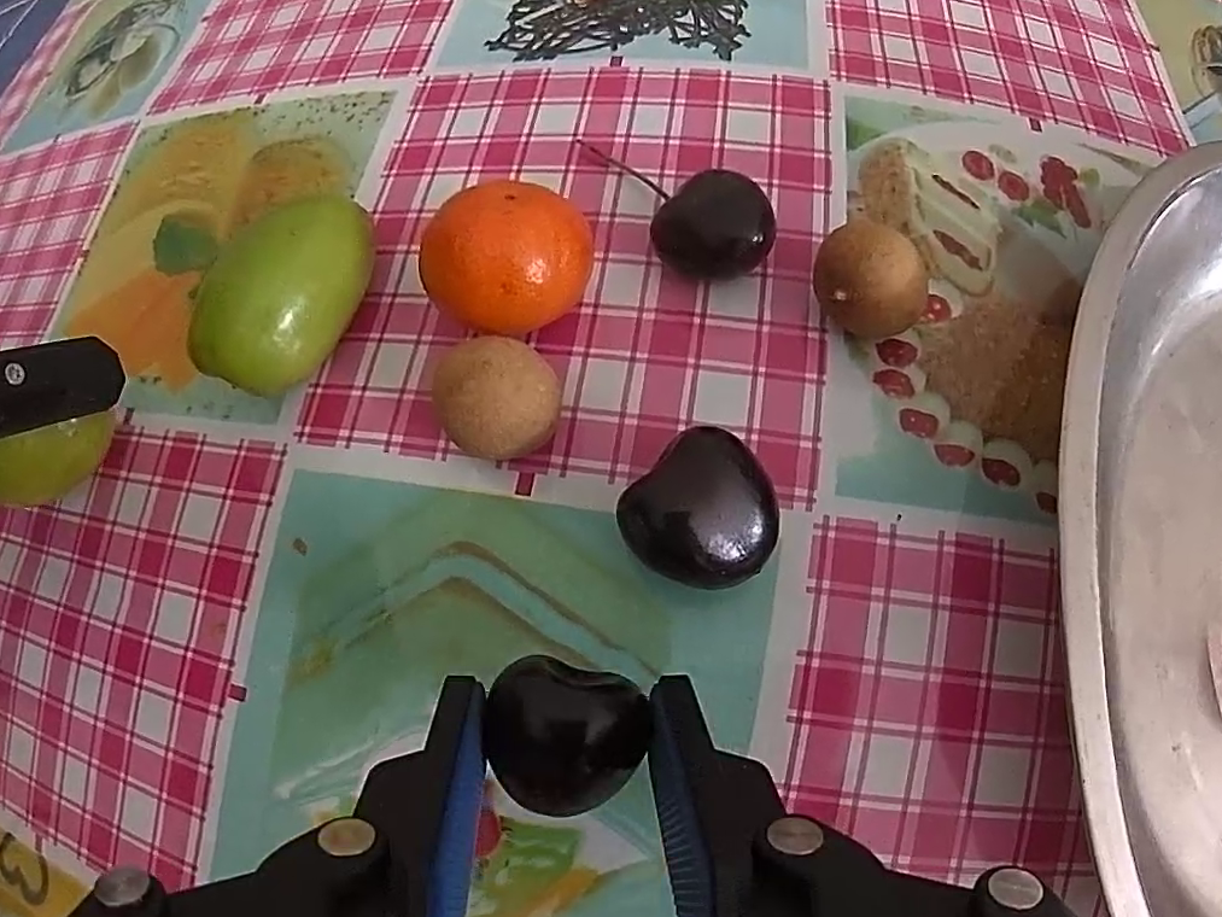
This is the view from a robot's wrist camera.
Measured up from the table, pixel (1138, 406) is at 0 mm.
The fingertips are 16 mm off the table.
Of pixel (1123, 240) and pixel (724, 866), pixel (1123, 240) is lower.
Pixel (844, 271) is 20 mm above the table.
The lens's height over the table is 148 mm.
